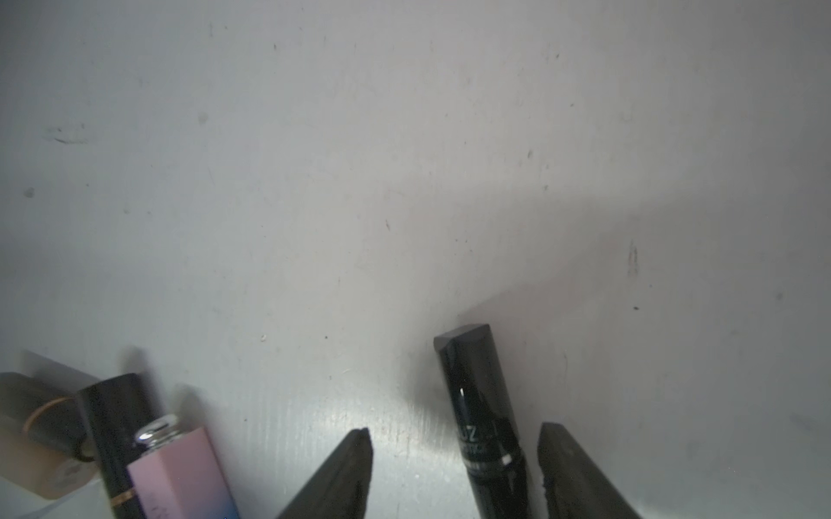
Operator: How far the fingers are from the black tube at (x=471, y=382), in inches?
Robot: about 0.8 inches
